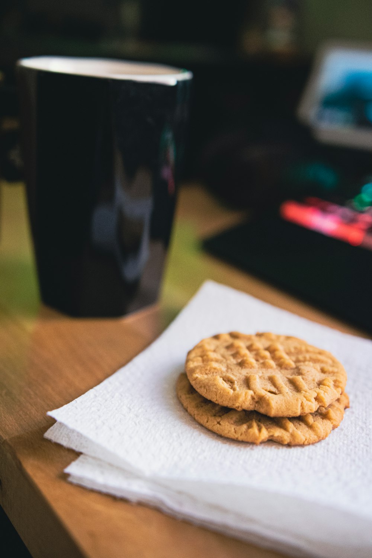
Out of the black ceramic mug and the top cookie seen at (x=265, y=374), which has the greater longest dimension?
my pick is the black ceramic mug
Estimate the camera's range to the top cookie seen at (x=265, y=374).
About 283 mm.
